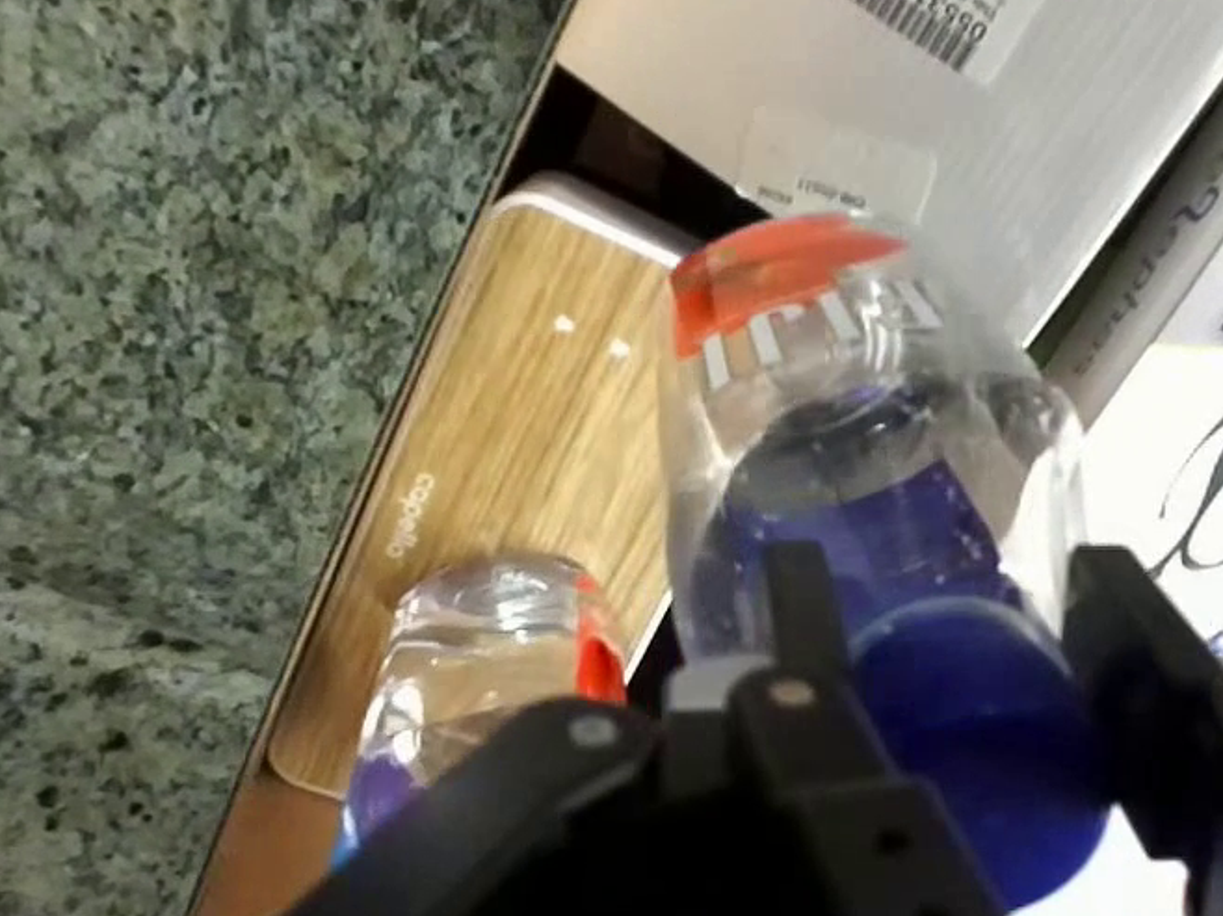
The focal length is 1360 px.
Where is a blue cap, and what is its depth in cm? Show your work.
Location: (976, 740)
Opposite edges: (913, 603), (1077, 871)
Span in pixels = √((1077 - 913)² + (871 - 603)²) = 314 px
Real span ≈ 3.4 cm
Distance = focal length × real span / span in pixels = 1360 × 3.4 / 314 = 14.7 cm
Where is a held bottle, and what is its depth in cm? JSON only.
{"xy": [874, 489], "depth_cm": 18.3}
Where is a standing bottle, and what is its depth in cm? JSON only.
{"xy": [486, 656], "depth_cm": 35.1}
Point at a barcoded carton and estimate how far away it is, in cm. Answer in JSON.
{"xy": [969, 78], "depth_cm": 33.1}
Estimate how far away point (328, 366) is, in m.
0.552
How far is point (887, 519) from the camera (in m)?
0.177
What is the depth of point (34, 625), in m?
0.466
